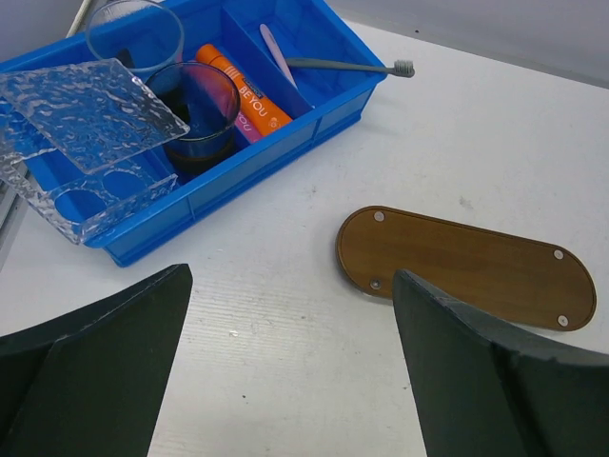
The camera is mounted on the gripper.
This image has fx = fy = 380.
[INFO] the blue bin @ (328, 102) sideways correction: right by 1 inch
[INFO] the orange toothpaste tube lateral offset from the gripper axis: left by 2 inches
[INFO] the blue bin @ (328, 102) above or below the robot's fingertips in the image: above
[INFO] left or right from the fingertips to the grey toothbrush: right
